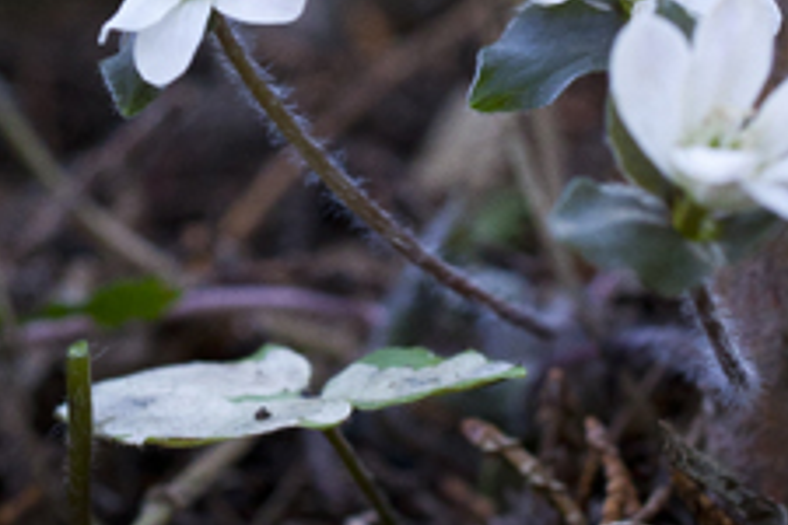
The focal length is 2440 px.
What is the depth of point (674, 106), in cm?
10.5
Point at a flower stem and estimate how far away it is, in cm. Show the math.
Position in the image: (355, 190)
Endpoints: (215, 29), (541, 341)
Size in the image = sqrt((541 - 215)^2 + (341 - 29)^2) = 451 px
Physical size: about 2.3 cm
Distance = focal length * physical size / size in the image = 2440 * 2.3 / 451 = 12.4 cm
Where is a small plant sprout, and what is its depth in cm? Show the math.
Position in the image: (271, 393)
Endpoints: (61, 414), (520, 365)
Size in the image = sqrt((520 - 61)^2 + (414 - 365)^2) = 462 px
Physical size: about 2.3 cm
Distance = focal length * physical size / size in the image = 2440 * 2.3 / 462 = 12.1 cm
